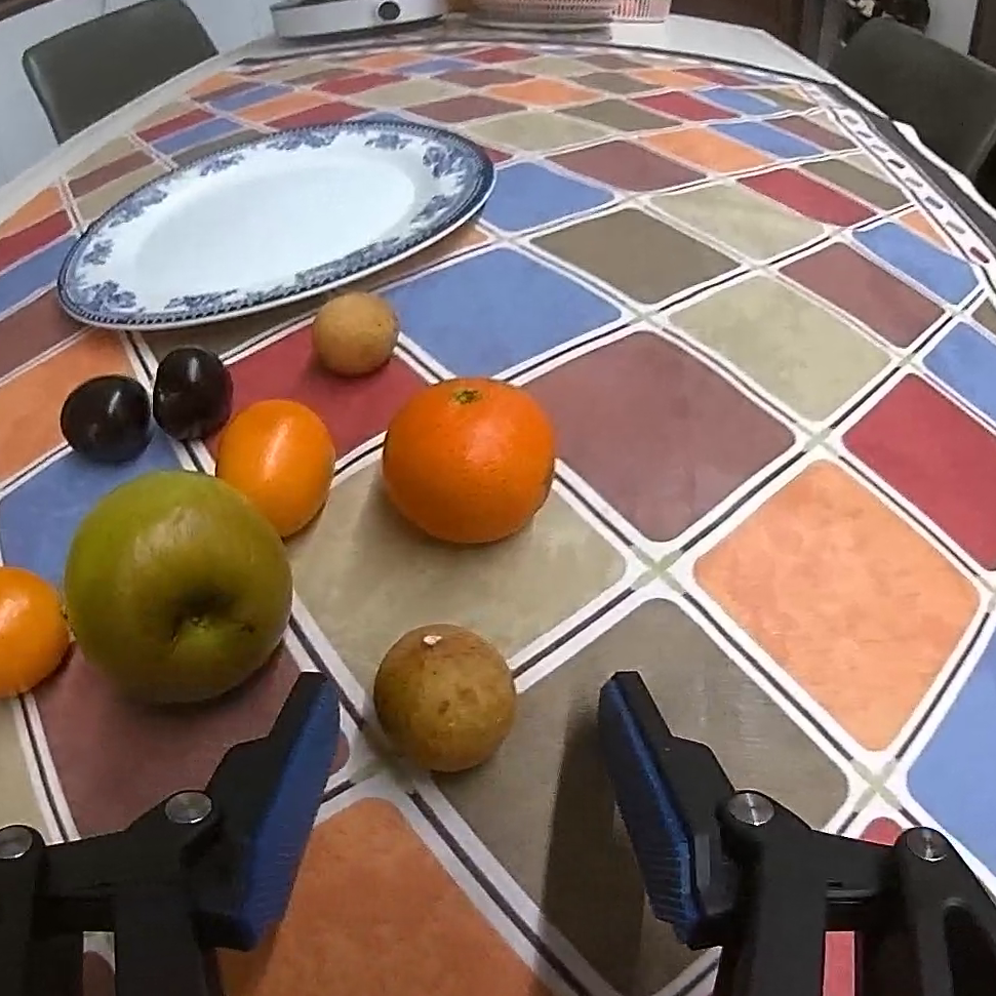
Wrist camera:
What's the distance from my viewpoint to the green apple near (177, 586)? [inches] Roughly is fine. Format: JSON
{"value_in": 4}

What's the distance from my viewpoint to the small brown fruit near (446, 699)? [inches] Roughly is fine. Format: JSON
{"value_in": 4}

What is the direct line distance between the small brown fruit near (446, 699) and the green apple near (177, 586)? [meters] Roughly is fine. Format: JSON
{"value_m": 0.05}

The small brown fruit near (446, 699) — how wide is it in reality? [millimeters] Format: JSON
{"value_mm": 27}

